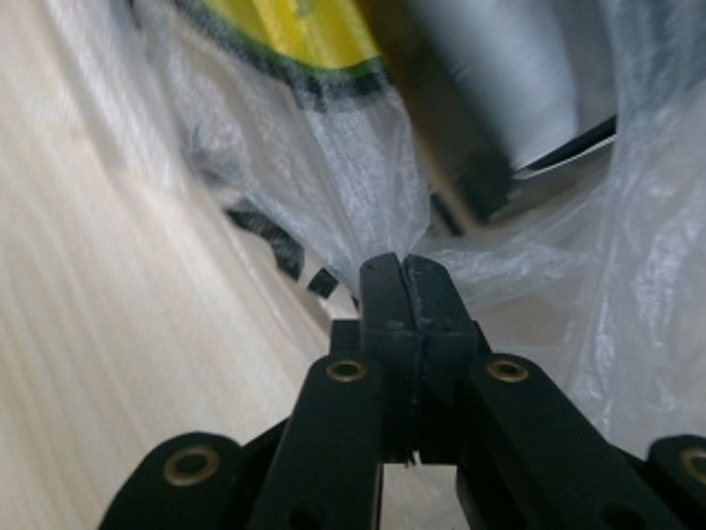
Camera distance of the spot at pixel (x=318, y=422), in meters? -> 0.061 meters
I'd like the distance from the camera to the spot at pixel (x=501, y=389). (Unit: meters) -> 0.067 meters
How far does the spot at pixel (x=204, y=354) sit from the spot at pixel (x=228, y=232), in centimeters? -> 3.6 centimeters
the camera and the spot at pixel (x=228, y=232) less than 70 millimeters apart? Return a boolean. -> False
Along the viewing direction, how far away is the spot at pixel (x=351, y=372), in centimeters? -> 7.3 centimeters
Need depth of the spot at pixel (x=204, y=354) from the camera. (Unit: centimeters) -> 13.8 centimeters
